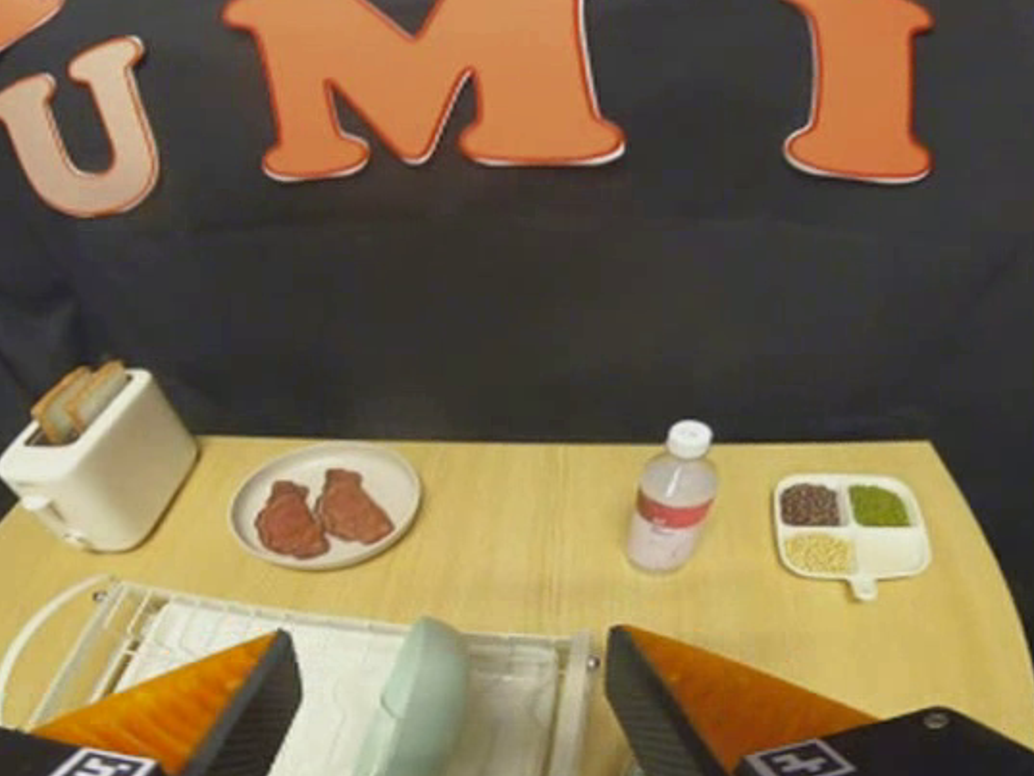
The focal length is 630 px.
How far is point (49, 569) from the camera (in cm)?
59.6
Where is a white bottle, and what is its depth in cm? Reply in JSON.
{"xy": [676, 484], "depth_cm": 43.9}
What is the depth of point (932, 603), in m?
0.414
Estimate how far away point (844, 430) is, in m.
0.630
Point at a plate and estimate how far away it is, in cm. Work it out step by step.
Position in the image: (393, 490)
Endpoints: (232, 518), (419, 494)
Apparent size = sqrt((419 - 232)^2 + (518 - 494)^2) = 189 px
True size: about 19.7 cm
Distance from the camera = focal length * true size / apparent size = 630 * 19.7 / 189 = 65.7 cm
